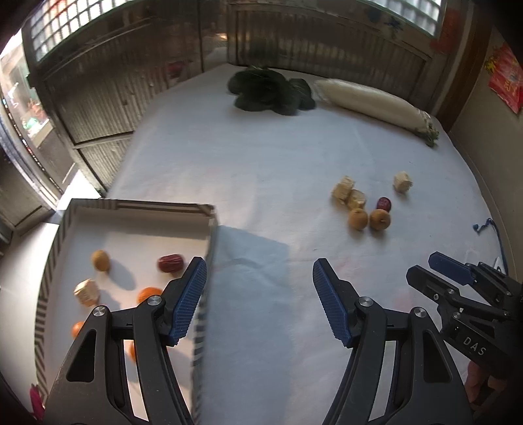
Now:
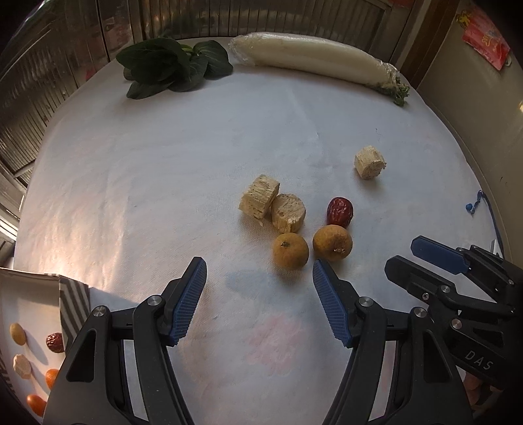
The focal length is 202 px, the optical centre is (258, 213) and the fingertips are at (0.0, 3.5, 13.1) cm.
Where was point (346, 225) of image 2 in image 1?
[388, 211]
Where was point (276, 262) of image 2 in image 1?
[351, 223]
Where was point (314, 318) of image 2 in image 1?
[368, 261]
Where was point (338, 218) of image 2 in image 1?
[383, 207]
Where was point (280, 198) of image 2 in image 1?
[354, 191]
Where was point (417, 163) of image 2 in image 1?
[437, 188]
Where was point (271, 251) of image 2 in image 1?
[347, 218]
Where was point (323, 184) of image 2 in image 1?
[374, 190]
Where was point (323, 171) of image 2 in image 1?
[375, 182]
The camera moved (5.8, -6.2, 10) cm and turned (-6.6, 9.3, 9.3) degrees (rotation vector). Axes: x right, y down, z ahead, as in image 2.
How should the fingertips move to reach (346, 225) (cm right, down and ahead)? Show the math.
In image 1: (388, 211)
Lens distortion: too large to triangulate
Depth ≈ 14.7 cm
Right of the camera ≈ 6.9 cm
Down from the camera ≈ 0.9 cm
From the fingertips = (right, down, depth) − fingertips = (6.9, 0.9, 14.7) − (0.0, 3.5, 13.1) = (6.9, -2.6, 1.6) cm
Between the fingers? no
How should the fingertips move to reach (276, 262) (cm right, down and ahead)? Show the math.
In image 1: (351, 223)
Lens distortion: small
Without the rotation = (351, 223) rotated by (6.6, -9.3, -9.3) degrees = (313, 188)
Shift in y = 188 − 262 = -74 px
Pixels from centre = 188 − 213 = -25 px
Depth = (focal length × move down − pixels from centre × move ahead) ÷ shift = (202 × (-6.2) − (-25) × 10) ÷ (-74) = (-1252.4 − (-250)) ÷ (-74) = -1002.4 ÷ (-74) = 13.5 cm
Right of the camera = (x − centre x) × depth ÷ focal length = (276 − 258) × 13.5 ÷ 202 = 1.2 cm
Down from the camera = (y − centre y) × depth ÷ focal length = (262 − 213) × 13.5 ÷ 202 = 3.3 cm
From the fingertips = (right, down, depth) − fingertips = (1.2, 3.3, 13.5) − (0.0, 3.5, 13.1) = (1.2, -0.2, 0.4) cm
Between the fingers? yes
